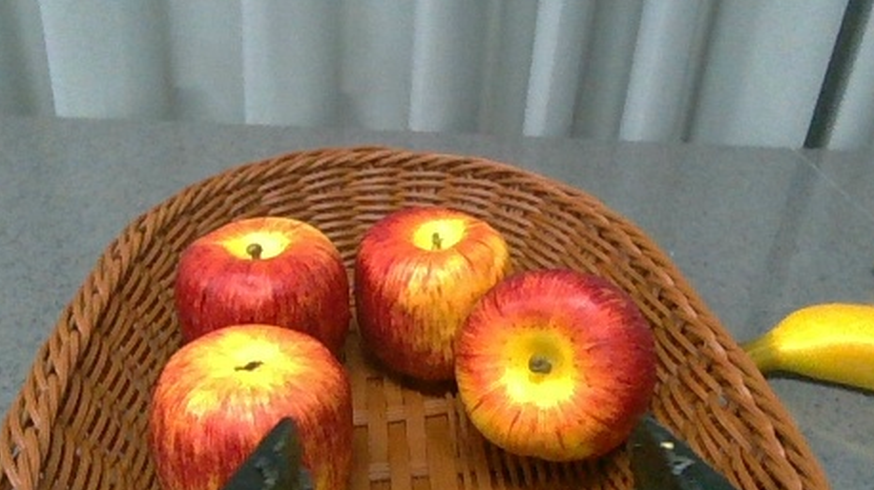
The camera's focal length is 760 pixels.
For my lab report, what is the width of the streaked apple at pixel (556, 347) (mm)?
Approximately 68 mm

